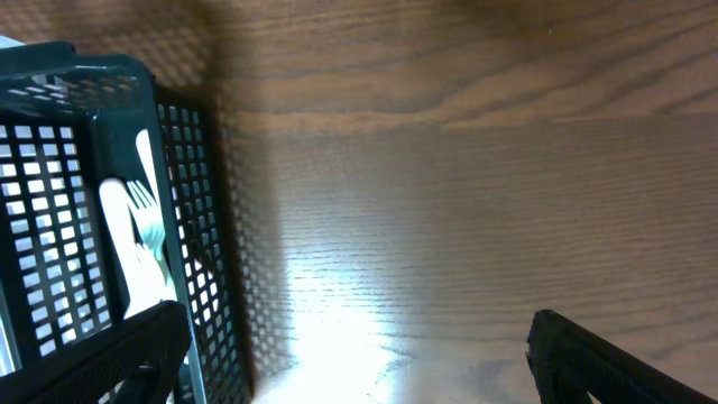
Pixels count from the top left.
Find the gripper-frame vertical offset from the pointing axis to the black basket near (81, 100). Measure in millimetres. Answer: up: 30
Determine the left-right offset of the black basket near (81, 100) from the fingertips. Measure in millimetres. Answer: left: 193
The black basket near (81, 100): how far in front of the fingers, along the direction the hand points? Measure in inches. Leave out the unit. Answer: 7.3
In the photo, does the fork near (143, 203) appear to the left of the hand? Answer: Yes
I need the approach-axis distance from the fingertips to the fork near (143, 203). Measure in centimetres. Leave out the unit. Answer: 18.6
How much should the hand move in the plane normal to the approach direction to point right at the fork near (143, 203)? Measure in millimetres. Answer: left: 170; down: 50
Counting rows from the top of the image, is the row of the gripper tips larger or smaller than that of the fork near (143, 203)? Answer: Larger
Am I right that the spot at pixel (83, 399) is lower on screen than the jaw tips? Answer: Yes
